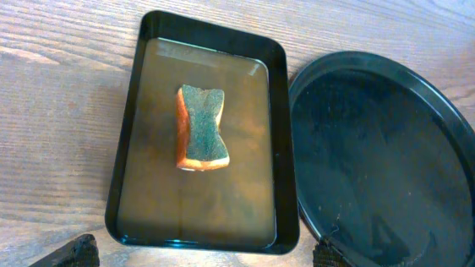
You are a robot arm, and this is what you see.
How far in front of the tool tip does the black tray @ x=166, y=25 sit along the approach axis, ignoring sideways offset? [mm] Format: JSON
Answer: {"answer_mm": 312}
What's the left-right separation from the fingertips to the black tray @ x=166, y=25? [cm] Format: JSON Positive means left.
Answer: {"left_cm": 5}
